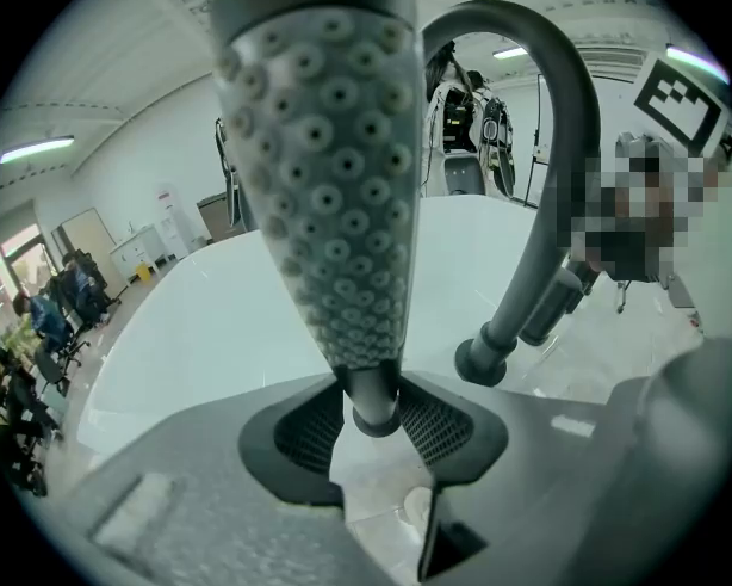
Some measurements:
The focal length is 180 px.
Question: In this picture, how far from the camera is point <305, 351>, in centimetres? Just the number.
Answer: 68.3

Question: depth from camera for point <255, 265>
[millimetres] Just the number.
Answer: 627

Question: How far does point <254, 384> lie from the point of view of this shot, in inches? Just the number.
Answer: 22.1

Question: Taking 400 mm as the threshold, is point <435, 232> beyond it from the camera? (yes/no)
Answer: yes

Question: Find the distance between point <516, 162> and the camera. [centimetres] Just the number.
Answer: 250.9

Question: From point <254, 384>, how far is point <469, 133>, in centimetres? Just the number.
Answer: 164.5

